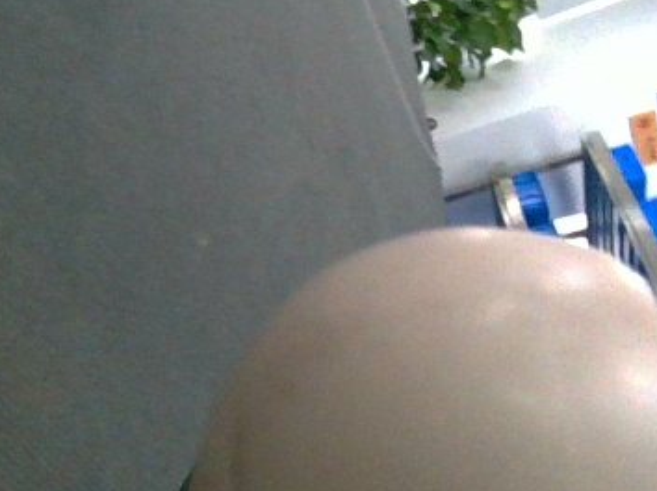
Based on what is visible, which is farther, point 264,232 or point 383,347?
point 264,232

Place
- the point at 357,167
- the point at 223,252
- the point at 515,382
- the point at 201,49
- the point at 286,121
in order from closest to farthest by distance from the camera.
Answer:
the point at 515,382, the point at 223,252, the point at 201,49, the point at 286,121, the point at 357,167

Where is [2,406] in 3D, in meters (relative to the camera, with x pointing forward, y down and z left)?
(0.175, 0.039, 0.079)

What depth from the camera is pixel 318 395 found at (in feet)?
0.275

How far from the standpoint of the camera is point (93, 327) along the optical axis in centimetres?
22.0

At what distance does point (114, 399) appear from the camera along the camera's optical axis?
0.219 metres

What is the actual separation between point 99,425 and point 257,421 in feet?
0.447

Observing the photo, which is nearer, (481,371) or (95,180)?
(481,371)

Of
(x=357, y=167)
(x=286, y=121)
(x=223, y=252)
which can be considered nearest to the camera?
(x=223, y=252)

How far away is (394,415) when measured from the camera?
7.9 cm

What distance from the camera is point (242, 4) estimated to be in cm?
48.9

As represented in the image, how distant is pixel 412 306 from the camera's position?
0.085 m

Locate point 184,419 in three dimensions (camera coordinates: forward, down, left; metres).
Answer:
(0.255, 0.060, 0.050)

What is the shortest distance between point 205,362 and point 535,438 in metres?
0.221

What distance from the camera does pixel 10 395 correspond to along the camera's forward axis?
0.179 meters

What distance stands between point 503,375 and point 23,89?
7.60 inches

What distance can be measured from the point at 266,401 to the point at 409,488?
21 millimetres

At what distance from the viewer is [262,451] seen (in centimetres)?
8.6

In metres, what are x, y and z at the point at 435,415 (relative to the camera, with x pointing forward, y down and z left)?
(0.077, 0.017, -0.011)

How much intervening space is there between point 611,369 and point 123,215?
8.09 inches

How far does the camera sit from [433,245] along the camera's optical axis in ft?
0.311

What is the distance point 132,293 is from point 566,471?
19.4cm
